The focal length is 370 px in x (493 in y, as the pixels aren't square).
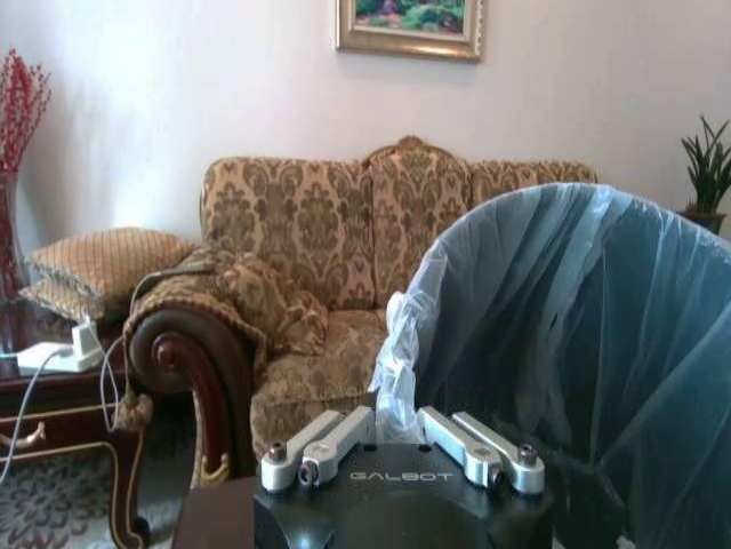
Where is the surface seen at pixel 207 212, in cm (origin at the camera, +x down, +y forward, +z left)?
(-21.6, 158.0, 70.0)

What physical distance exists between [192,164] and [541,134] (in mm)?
1972

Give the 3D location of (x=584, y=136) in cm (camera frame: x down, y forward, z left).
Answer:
(-67.0, 230.6, -133.5)

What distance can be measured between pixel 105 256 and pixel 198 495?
3.298 feet

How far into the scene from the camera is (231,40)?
1762 millimetres

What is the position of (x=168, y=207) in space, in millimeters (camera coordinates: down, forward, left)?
(-264, 1806, 993)

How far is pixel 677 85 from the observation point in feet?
7.943

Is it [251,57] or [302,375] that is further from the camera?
[251,57]

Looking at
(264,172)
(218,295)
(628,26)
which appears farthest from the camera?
(628,26)

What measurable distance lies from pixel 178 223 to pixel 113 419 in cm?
91.9

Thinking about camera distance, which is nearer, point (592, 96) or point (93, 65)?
point (93, 65)

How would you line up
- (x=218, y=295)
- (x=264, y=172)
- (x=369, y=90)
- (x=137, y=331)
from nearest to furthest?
(x=137, y=331), (x=218, y=295), (x=264, y=172), (x=369, y=90)

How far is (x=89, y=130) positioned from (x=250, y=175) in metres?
0.788

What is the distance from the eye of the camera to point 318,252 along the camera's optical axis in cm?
166.5

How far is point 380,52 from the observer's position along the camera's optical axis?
1936 millimetres

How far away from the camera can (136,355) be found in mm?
1030

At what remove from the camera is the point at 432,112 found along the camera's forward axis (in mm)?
2056

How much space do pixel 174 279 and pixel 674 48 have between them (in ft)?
10.019

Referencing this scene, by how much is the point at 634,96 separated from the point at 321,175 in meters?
2.091

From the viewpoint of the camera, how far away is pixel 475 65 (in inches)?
81.82

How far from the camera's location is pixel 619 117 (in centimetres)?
235.0

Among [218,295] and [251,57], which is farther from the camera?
[251,57]

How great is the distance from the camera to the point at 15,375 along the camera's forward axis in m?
1.062
